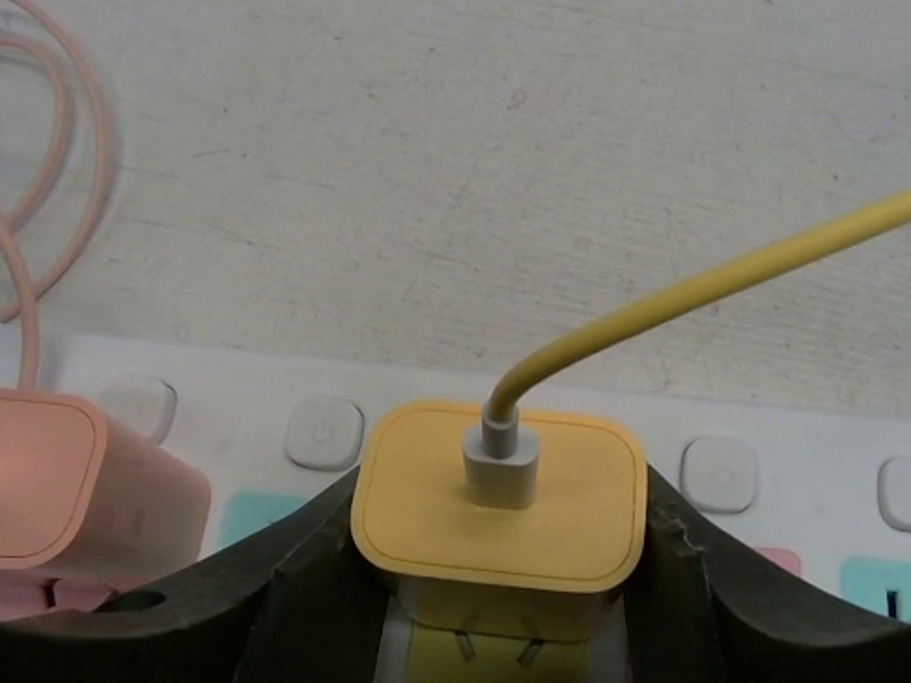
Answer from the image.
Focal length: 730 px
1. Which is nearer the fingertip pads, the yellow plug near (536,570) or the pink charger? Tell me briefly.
closer: the yellow plug
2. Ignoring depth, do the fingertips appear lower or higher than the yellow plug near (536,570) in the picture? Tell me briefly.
In the picture, the fingertips appear higher than the yellow plug near (536,570).
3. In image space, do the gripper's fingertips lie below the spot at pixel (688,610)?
no
